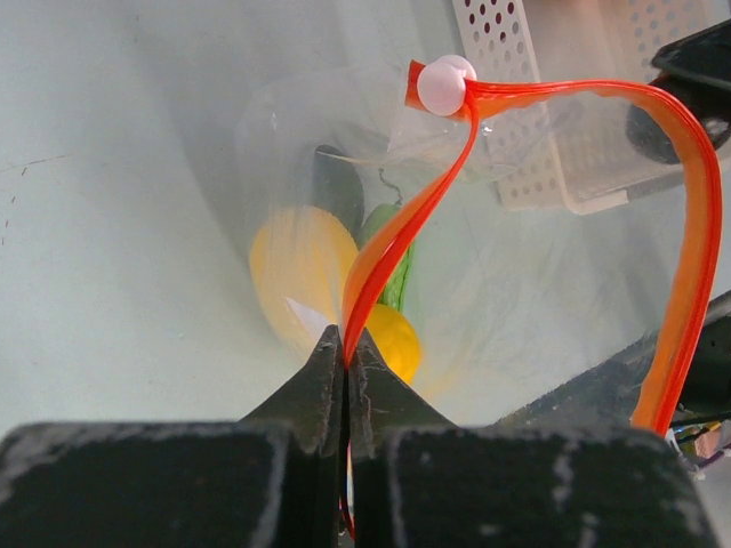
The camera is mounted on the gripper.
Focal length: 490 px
From the camera's viewpoint, the farther of pixel x=115, y=248 and pixel x=302, y=397 is pixel x=115, y=248.
The distance from the camera to pixel x=98, y=313 is 31.9 cm.
How much farther pixel x=334, y=104 is than pixel x=703, y=46 from the camera: 7.2 cm.
The image puts pixel x=185, y=347 at a depth of 34.0 cm.
The actual distance between pixel x=625, y=384 and pixel x=302, y=397 is close to 50.1 cm.
